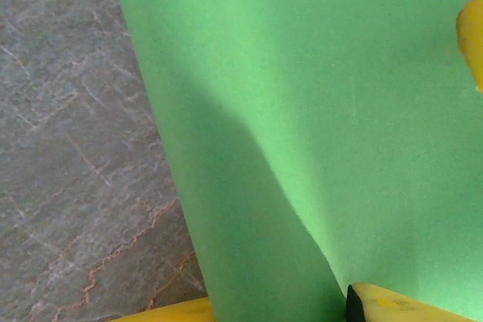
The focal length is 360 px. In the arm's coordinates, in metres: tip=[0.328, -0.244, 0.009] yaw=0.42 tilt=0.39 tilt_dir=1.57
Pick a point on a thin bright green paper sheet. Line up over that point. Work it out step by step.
Thin bright green paper sheet: pixel (341, 155)
Where the gripper would land: (285, 303)
Gap right in the image ≈ 0.013 m
Gap up in the image ≈ 0.039 m
Image right, in the arm's axes = (cos(yaw), sin(yaw)) = (cos(0.42), sin(0.42)) = (0.913, 0.408)
Image up, in the arm's axes = (-sin(yaw), cos(yaw)) = (-0.408, 0.913)
Move = gap right × image right + gap up × image up = 0.013 × (0.913, 0.408) + 0.039 × (-0.408, 0.913) = (-0.004, 0.041) m
New position = tip + move = (0.328, -0.244) + (-0.004, 0.041) = (0.324, -0.203) m
Distance to move = √((-0.004)² + 0.041²) = 0.041 m
Already lined up (within 0.02 m)? 0.041 ≥ 0.02, so no
